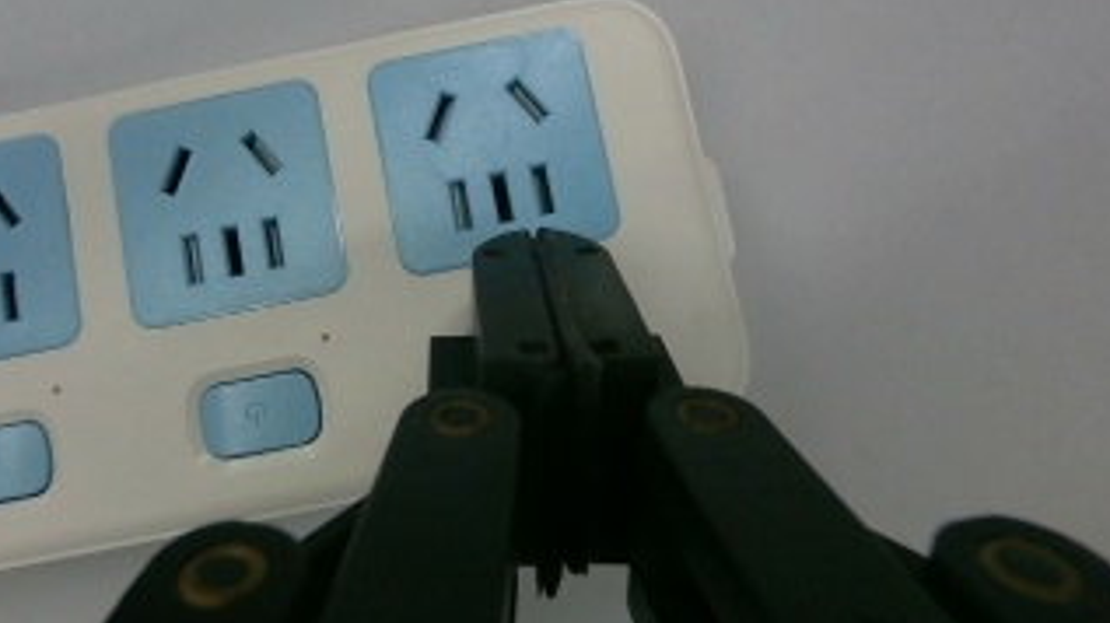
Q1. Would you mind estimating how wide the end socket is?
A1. To fit around the end socket, the fingers should spread 0.034 meters.

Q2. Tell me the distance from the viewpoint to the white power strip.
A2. From the lens, the white power strip is about 0.115 meters away.

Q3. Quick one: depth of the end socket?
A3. The camera sees the end socket at a depth of 0.116 meters.

